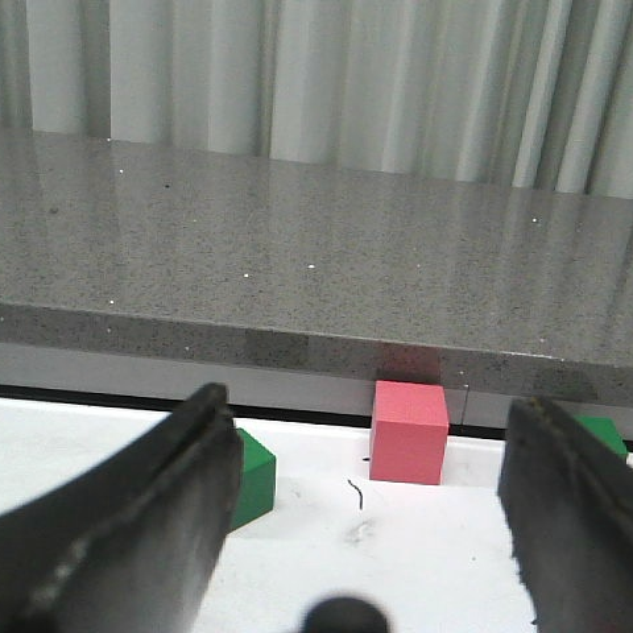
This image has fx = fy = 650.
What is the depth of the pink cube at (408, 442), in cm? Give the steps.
Actual size ≈ 8.3 cm
Edge pixels: (405, 481), (413, 383)
Size in pixels = sqrt((413 - 405)^2 + (481 - 383)^2) = 98 px
Distance from the camera = focal length * actual size / size in pixels = 650 * 8.3 / 98 = 55.1 cm
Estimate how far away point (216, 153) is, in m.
1.130
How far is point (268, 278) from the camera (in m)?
0.664
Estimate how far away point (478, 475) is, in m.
0.564
